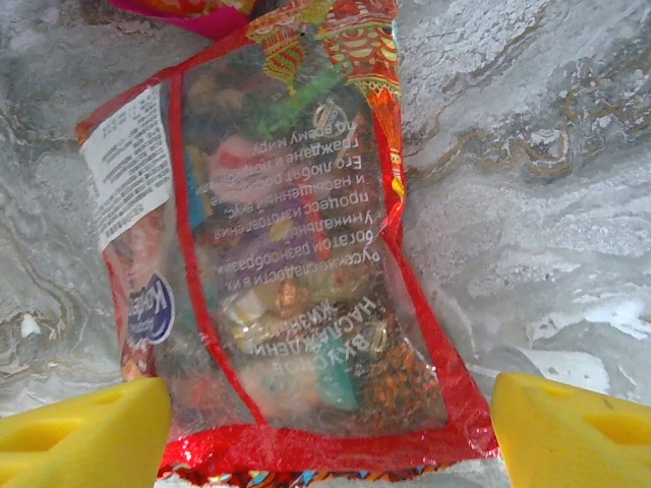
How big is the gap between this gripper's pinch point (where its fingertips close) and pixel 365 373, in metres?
0.067

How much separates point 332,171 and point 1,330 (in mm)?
323

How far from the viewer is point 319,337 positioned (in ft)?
0.519

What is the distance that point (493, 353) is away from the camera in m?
0.186

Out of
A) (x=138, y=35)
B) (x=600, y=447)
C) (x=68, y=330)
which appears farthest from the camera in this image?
(x=68, y=330)

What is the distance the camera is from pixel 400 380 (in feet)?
0.511

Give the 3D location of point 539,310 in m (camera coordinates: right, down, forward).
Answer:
(0.096, 0.030, 0.179)

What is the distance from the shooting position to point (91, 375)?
28.1cm

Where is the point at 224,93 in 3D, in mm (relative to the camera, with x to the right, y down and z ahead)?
(-47, -69, 180)

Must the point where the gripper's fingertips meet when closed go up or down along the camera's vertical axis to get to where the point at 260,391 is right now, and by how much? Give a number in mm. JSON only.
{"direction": "down", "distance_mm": 30}

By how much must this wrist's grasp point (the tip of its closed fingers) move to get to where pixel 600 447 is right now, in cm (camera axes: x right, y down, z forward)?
(4.0, -0.5, -3.4)

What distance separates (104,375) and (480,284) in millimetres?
256

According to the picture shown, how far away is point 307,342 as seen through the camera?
16.0 cm

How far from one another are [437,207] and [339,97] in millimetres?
73

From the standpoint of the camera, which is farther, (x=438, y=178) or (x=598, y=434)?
(x=438, y=178)

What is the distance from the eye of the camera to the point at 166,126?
18.6cm

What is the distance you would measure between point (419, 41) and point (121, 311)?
21.5cm

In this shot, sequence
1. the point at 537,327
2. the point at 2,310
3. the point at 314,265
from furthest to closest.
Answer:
the point at 2,310, the point at 537,327, the point at 314,265

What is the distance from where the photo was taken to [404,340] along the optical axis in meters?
0.154

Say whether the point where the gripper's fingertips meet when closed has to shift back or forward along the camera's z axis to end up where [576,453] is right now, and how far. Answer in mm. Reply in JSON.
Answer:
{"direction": "back", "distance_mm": 30}

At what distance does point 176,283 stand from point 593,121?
0.641 ft

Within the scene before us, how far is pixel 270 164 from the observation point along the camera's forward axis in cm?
17.1

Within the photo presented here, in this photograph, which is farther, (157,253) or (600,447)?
(157,253)

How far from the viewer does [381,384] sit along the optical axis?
0.157 m

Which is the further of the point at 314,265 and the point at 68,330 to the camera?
the point at 68,330

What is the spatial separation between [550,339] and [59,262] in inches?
12.65

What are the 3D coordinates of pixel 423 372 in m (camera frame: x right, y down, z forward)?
(0.038, 0.050, 0.154)
